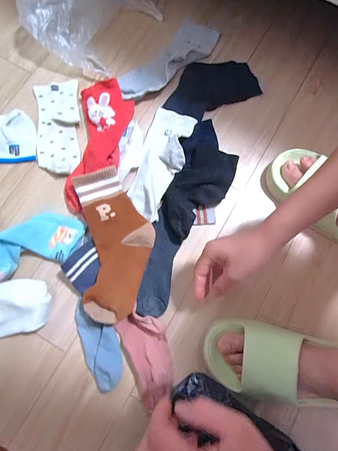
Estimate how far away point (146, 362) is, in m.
0.416
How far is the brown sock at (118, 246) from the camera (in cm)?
45.5
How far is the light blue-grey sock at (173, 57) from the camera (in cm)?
54.9
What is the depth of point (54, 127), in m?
0.508
